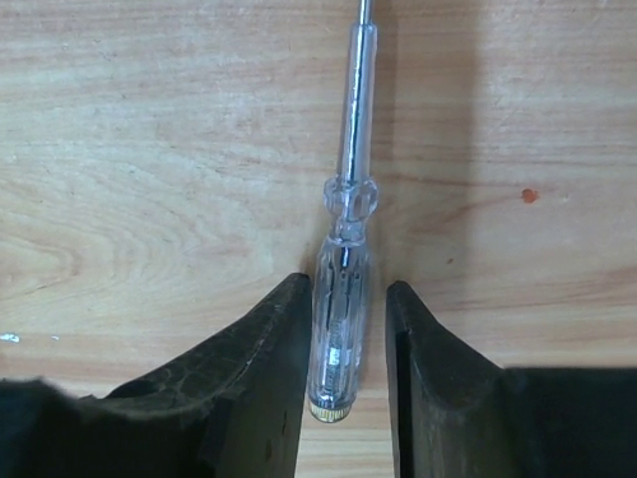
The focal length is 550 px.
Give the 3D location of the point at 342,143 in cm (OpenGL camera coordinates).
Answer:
(0.6, 2.3, -13.0)

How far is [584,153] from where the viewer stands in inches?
4.84

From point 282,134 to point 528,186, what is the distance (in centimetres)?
6.1

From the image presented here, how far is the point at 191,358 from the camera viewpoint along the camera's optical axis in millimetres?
91

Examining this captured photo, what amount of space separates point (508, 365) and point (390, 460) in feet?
0.182

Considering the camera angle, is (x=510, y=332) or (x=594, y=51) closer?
(x=594, y=51)

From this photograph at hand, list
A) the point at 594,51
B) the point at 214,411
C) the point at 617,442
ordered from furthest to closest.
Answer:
the point at 594,51
the point at 214,411
the point at 617,442

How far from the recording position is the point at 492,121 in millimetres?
123

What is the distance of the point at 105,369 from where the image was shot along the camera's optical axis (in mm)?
182

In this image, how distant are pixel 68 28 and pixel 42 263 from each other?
6.9cm

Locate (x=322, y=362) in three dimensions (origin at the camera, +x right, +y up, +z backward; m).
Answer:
(0.002, -0.034, -0.153)

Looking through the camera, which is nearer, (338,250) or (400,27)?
(400,27)

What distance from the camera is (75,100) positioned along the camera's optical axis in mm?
138

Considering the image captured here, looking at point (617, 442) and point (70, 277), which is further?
point (70, 277)

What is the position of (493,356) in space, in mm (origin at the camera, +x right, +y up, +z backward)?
(51, -34, -155)

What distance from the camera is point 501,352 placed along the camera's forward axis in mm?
154

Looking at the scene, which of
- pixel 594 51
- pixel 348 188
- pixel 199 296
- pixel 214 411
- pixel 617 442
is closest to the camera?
pixel 617 442

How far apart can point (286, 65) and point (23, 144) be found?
74mm

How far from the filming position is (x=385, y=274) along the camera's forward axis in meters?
0.148

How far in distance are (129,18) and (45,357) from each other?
0.114 m

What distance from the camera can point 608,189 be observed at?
0.126 metres

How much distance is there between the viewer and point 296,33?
0.398ft

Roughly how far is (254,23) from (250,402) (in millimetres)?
83
